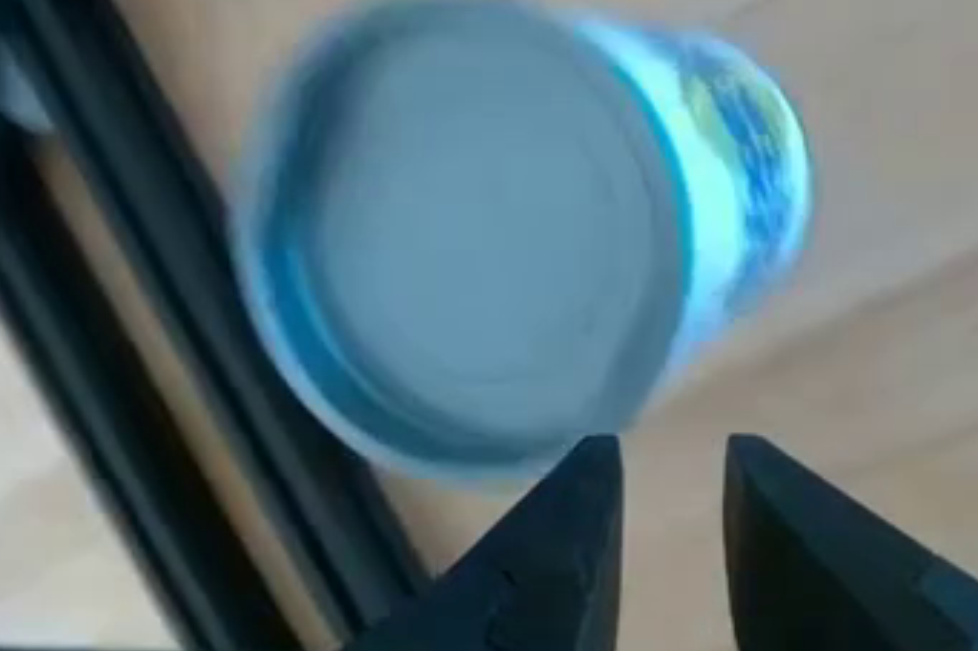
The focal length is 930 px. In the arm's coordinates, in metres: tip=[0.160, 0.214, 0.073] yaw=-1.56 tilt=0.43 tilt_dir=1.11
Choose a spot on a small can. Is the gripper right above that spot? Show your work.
Small can: pixel (520, 202)
Where the gripper would land: (793, 345)
Offset right in the picture ≈ -0.022 m
Offset up in the picture ≈ 0.032 m
Picture right, in the arm's axes = (cos(yaw), sin(yaw)) = (cos(-1.56), sin(-1.56)) = (0.011, -1.000)
Picture up, in the arm's axes = (-sin(yaw), cos(yaw)) = (1.000, 0.011)
Move = offset right × picture right + offset up × picture up = -0.022 × (0.011, -1.000) + 0.032 × (1.000, 0.011) = (0.032, 0.022) m
Goal = tip + move = (0.160, 0.214) + (0.032, 0.022) = (0.192, 0.236) m
Distance to move = √(0.032² + 0.022²) = 0.039 m
Lined up (within 0.02 m)? 0.039 ≥ 0.02, so no
